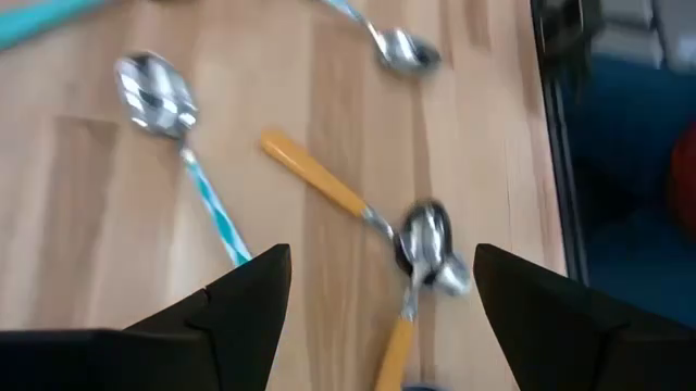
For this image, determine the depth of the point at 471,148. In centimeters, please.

roughly 31.3 cm

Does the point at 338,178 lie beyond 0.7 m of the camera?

no

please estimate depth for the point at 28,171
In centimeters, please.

roughly 22.5 cm

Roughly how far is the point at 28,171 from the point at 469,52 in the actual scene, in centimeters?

roughly 36.2 cm

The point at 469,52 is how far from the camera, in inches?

roughly 13.3 in

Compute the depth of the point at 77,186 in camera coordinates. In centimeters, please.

roughly 23.0 cm

